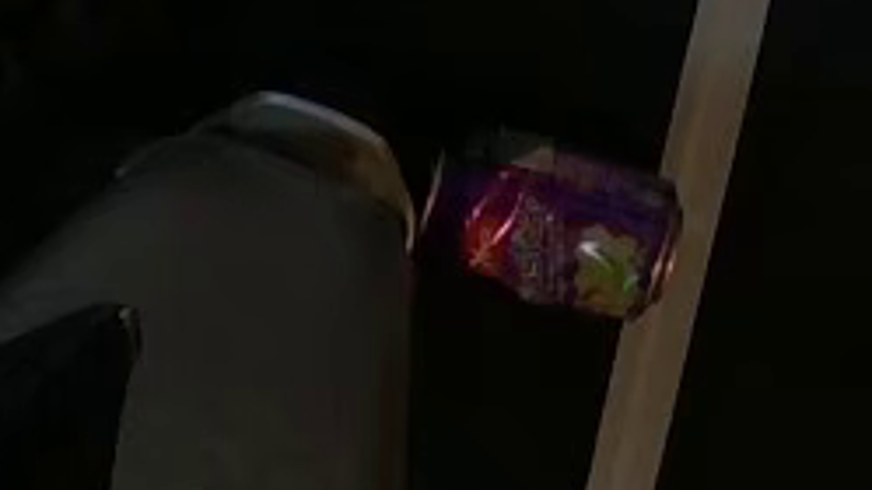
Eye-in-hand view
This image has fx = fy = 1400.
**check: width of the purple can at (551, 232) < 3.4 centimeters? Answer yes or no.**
No

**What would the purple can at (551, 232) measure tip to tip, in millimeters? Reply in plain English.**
Taking its longest dimension, the purple can at (551, 232) measures about 104 millimeters.

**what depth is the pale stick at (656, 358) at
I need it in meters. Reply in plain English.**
Seen from the camera, the pale stick at (656, 358) lies at a depth of 0.63 meters.

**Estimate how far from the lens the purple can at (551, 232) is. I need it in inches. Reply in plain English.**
In this image, the depth of the purple can at (551, 232) is roughly 23 inches.

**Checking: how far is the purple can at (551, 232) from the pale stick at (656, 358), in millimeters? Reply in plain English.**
The straight-line distance between the purple can at (551, 232) and the pale stick at (656, 358) is 100 millimeters.

